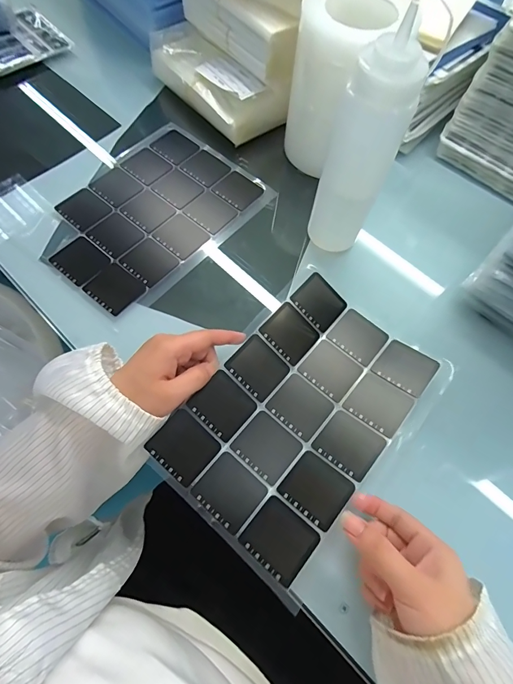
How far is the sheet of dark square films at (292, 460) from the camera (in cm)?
35.7
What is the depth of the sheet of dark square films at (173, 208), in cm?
46.0
